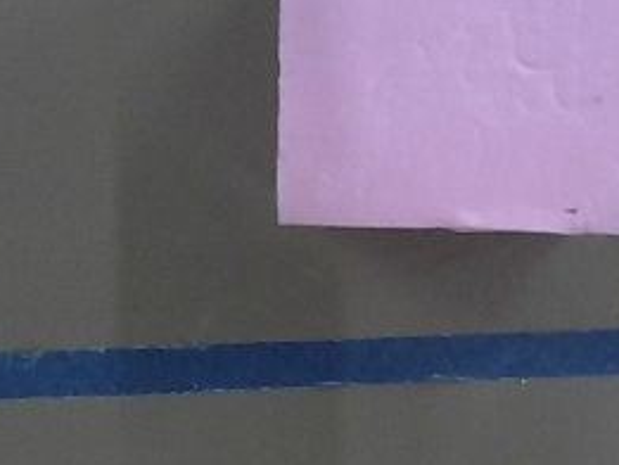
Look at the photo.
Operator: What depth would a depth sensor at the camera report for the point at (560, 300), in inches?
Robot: 9.1 inches
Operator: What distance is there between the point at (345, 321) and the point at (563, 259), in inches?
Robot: 1.9 inches
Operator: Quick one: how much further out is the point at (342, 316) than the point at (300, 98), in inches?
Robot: 2.5 inches
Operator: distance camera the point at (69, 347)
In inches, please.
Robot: 9.2 inches
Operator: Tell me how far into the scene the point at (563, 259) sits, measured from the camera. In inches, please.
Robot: 9.1 inches
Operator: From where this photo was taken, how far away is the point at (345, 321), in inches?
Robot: 9.2 inches
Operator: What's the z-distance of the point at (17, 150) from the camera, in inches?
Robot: 9.1 inches
